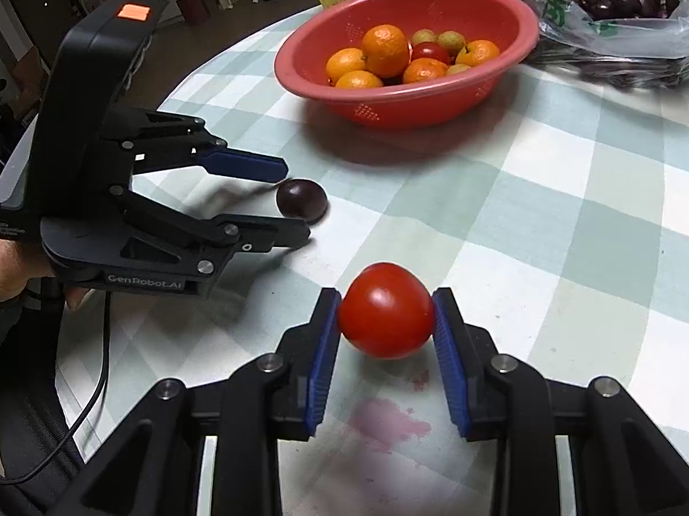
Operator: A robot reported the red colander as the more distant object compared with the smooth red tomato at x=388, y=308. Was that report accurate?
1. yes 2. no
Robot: 1.
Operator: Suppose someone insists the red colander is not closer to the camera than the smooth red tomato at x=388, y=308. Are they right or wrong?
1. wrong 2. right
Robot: 2.
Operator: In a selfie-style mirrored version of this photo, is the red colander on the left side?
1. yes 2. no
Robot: 1.
